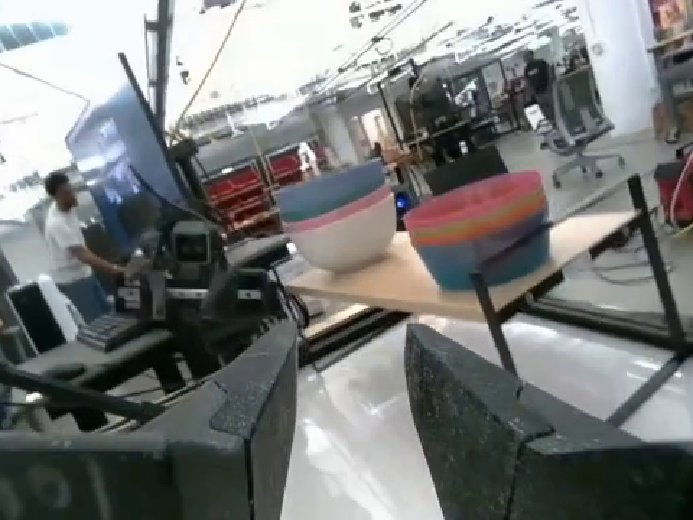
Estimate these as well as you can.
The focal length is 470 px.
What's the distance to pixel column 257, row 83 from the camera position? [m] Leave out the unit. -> 4.58
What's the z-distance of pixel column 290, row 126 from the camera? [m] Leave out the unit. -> 4.70
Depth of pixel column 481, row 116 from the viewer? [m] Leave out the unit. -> 4.96
